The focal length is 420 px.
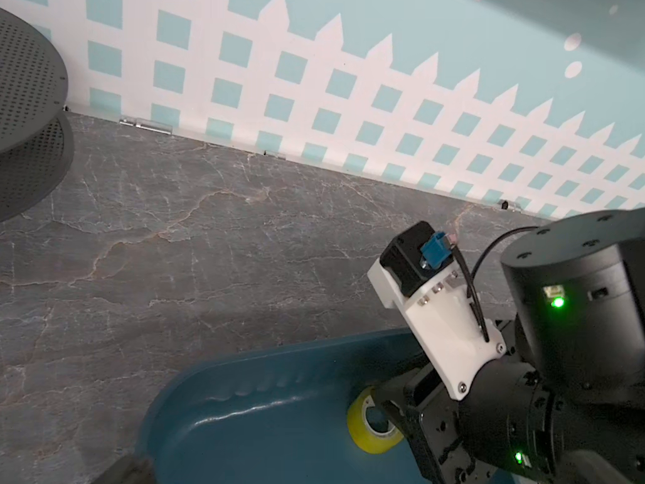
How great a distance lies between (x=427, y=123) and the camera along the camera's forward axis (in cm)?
53.8

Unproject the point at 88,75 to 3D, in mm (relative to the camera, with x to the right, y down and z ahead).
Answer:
(-239, -161, 452)

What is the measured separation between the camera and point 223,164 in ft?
1.528

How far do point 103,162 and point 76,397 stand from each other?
209 mm

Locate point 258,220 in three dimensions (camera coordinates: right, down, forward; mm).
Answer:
(-64, -21, 439)

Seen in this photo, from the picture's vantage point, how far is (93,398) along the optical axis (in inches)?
11.68

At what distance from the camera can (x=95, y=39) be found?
1.398 ft

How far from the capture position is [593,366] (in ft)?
0.515

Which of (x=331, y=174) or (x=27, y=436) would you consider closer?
(x=27, y=436)

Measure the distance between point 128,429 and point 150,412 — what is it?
6.9 centimetres

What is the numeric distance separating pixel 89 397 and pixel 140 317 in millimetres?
62

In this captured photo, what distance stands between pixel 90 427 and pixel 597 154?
693 mm

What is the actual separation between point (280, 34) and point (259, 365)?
0.316 meters

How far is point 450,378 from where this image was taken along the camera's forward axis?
24.0 centimetres

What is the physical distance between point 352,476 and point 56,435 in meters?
0.203

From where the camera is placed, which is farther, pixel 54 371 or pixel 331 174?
pixel 331 174

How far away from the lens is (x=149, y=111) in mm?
489

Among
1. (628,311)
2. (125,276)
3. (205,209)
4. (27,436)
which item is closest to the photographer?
(628,311)

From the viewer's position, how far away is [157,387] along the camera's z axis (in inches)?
12.37

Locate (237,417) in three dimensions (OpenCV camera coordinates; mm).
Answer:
(-61, 122, 316)

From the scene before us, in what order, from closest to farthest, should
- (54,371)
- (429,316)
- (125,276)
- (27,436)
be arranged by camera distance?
(429,316) → (27,436) → (54,371) → (125,276)

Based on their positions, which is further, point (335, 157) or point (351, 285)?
point (335, 157)

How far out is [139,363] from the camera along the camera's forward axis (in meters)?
0.320
